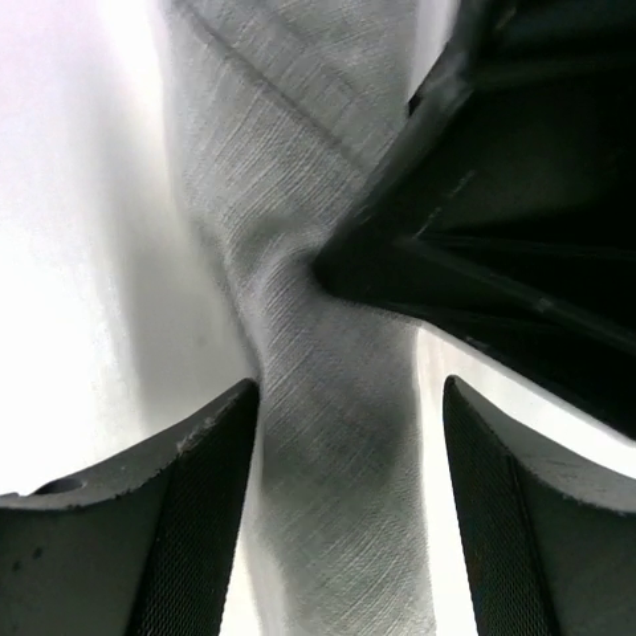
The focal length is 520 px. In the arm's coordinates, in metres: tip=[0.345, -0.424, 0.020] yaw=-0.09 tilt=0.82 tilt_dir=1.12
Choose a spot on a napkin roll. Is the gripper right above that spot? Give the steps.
Napkin roll: at (330, 399)
Going straight down, the gripper lands at: (343, 385)
Gap right in the picture ≈ -0.008 m
Gap up in the picture ≈ 0.001 m
Picture right, in the arm's axes = (cos(yaw), sin(yaw)) = (cos(-0.09), sin(-0.09)) = (0.996, -0.090)
Picture up, in the arm's axes = (-sin(yaw), cos(yaw)) = (0.090, 0.996)
Move = gap right * picture right + gap up * picture up = -0.008 * (0.996, -0.090) + 0.001 * (0.090, 0.996) = (-0.008, 0.002) m
Target = tip + move = (0.345, -0.424) + (-0.008, 0.002) = (0.337, -0.422) m
Distance to move = sqrt((-0.008)^2 + 0.002^2) = 0.008 m
Lined up (within 0.02 m)? 0.008 < 0.02, so yes
